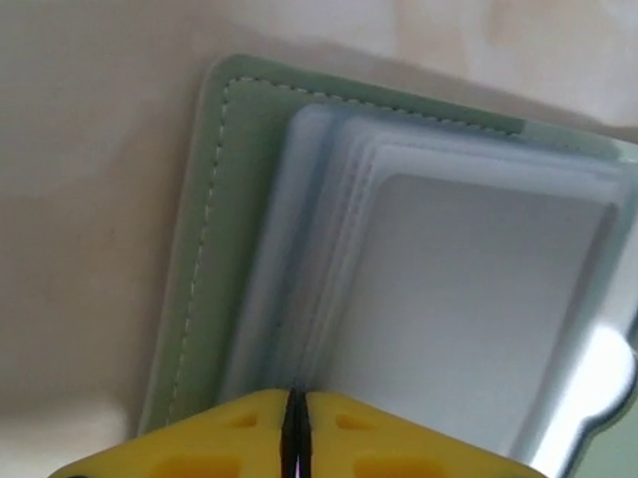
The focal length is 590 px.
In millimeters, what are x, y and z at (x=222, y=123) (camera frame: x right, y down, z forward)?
(-14, -17, 84)

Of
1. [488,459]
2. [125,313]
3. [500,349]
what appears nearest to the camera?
[488,459]

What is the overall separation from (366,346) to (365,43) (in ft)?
0.158

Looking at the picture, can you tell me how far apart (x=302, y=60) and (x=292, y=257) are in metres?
0.030

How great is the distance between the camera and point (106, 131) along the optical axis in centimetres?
8.0

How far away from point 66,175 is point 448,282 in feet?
0.205

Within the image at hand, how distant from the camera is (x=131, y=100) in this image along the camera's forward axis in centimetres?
7.9

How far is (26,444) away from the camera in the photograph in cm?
9.4

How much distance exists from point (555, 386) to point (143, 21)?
0.109 metres

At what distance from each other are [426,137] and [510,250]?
2.8 centimetres

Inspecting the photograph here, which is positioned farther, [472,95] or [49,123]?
[472,95]

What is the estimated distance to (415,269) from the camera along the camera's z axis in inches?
3.76

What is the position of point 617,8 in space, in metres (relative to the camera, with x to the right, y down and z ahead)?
(0.054, -0.042, 0.105)

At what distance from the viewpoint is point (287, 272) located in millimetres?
89

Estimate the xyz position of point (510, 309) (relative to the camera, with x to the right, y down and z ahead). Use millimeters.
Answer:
(35, 13, 109)

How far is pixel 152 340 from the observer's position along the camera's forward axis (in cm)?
9.5

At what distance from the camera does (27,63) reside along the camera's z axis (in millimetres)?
72

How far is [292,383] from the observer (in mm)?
93

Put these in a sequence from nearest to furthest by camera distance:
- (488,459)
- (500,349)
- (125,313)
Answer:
(488,459), (125,313), (500,349)

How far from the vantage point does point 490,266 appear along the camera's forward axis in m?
0.103

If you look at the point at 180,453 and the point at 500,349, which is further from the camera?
the point at 500,349

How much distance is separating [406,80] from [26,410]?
0.264ft

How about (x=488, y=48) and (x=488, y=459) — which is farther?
(x=488, y=48)
